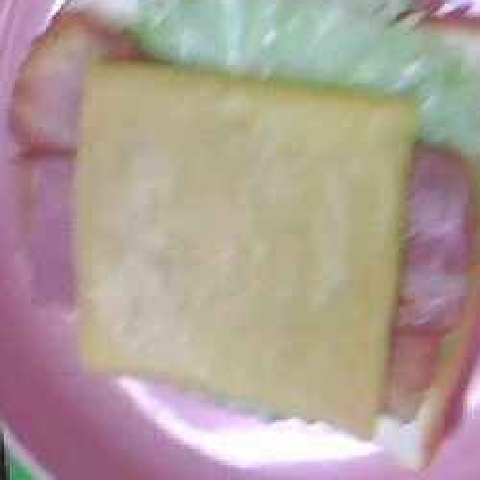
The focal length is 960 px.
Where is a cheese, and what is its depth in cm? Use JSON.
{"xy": [242, 206], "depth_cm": 23.1}
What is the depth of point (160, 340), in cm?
24.9
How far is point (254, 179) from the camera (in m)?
0.229
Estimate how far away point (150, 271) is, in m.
0.243
